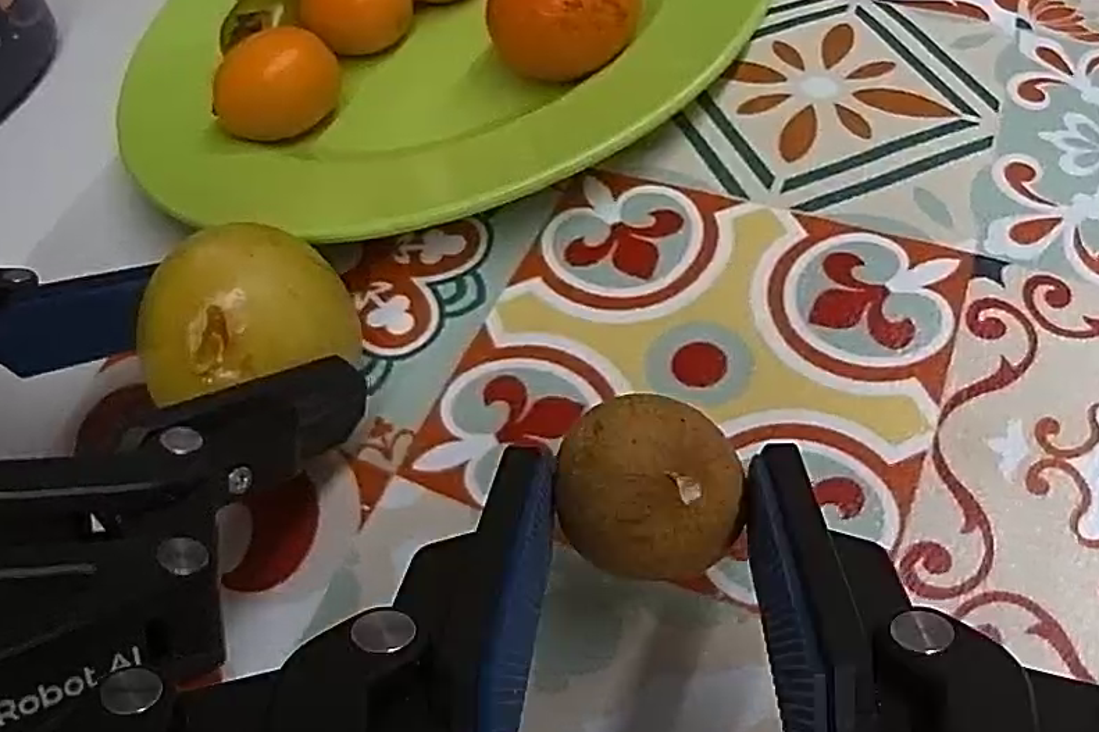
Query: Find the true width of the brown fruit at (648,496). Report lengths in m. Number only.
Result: 0.027
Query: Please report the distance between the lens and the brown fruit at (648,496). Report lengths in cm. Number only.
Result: 11.3
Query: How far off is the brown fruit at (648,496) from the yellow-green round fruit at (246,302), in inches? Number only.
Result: 3.4
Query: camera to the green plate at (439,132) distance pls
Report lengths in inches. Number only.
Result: 9.0
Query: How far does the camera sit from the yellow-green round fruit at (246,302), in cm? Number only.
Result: 14.8
